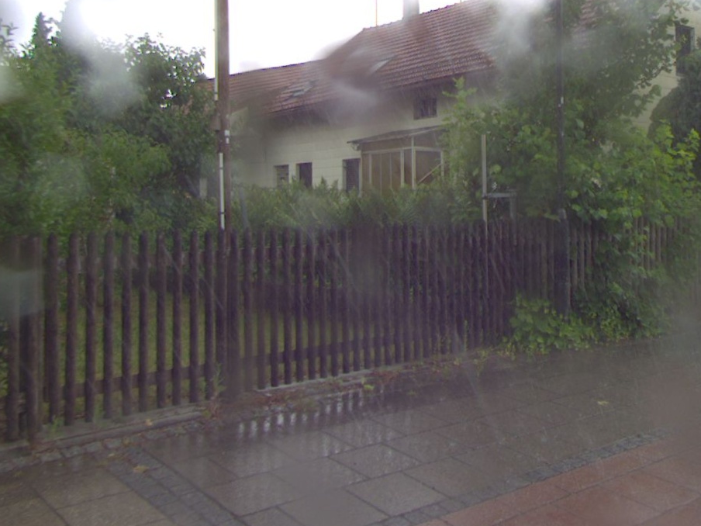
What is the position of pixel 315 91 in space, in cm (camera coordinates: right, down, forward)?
(-104, -503, 2311)

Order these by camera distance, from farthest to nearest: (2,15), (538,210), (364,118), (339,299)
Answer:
1. (364,118)
2. (339,299)
3. (538,210)
4. (2,15)

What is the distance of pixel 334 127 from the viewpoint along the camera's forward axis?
22.6m

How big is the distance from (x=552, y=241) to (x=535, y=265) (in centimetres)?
28

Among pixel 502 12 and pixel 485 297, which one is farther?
pixel 502 12

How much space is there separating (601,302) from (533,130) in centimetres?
167

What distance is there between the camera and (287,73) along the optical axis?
2788 cm

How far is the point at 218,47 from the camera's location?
8398 millimetres

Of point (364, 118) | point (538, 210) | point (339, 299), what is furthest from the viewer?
point (364, 118)

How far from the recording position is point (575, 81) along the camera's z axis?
7.30m

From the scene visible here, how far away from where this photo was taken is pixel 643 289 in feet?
24.7

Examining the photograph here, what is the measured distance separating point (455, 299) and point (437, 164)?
1588 mm

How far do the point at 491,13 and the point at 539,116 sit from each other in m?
1.26

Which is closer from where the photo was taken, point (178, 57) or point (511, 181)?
point (511, 181)

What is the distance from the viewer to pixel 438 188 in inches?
309

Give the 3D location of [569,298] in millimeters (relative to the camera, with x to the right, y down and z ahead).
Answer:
(1957, 296, 6903)

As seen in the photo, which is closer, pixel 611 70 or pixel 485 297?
pixel 485 297

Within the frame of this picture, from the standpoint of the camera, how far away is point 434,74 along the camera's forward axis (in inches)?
712

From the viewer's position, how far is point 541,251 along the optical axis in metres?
6.65

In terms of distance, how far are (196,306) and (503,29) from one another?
171 inches

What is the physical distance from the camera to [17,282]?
3935 millimetres

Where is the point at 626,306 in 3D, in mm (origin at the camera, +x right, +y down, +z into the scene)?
(2603, 385, 7300)

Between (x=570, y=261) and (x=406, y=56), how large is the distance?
15.3 meters
